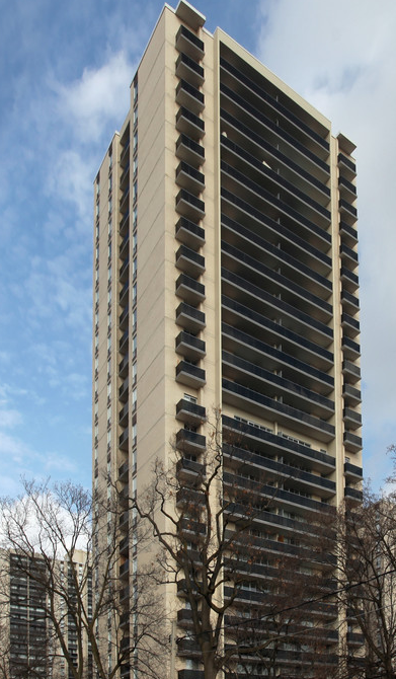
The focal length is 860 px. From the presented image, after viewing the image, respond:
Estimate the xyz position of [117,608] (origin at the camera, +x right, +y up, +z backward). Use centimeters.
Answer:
(-423, -1431, -4677)

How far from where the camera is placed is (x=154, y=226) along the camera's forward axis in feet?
240

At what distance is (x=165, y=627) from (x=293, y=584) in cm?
1837

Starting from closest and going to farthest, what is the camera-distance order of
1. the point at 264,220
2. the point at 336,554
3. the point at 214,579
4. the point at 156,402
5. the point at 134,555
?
the point at 214,579 < the point at 336,554 < the point at 134,555 < the point at 156,402 < the point at 264,220

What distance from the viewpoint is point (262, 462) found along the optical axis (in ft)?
229

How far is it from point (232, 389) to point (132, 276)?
15.1 meters

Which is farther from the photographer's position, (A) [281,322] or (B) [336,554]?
(A) [281,322]

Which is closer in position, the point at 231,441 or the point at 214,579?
the point at 214,579

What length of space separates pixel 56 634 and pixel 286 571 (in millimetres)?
12657

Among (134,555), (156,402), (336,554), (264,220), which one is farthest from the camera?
(264,220)

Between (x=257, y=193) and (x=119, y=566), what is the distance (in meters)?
34.8

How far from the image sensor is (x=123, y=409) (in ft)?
254

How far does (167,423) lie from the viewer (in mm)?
65147

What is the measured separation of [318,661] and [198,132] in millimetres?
45775

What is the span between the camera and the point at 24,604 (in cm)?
4268

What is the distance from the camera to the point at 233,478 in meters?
48.2

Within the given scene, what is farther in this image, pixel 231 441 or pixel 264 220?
pixel 264 220

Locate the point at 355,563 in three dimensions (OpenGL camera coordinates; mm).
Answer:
(6412, -9089, -34948)

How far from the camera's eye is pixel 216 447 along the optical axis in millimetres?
37260

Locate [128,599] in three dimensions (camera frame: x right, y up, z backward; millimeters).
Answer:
(-4188, -15682, -53005)

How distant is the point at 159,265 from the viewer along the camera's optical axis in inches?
2782

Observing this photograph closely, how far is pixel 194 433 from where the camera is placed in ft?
214

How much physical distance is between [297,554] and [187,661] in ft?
51.9
